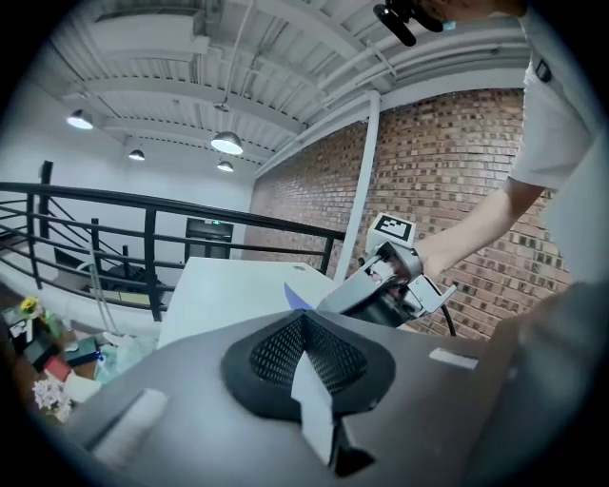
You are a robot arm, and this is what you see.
Question: the depth at the spot at (371, 181)? A rough figure will do. Use a full sentence.
Answer: The distance between the lens and the spot at (371, 181) is 1.2 m.

Question: How far back from the lens is the spot at (199, 189)? A rough figure will do. Use a full sentence.
Answer: The spot at (199, 189) appears at a camera distance of 4.2 m.

Question: Can you tell me which is farther away, the spot at (368, 179) or the spot at (313, 111)? Use a full sentence.
Answer: Between the spot at (368, 179) and the spot at (313, 111), the more distant from the lens is the spot at (313, 111).

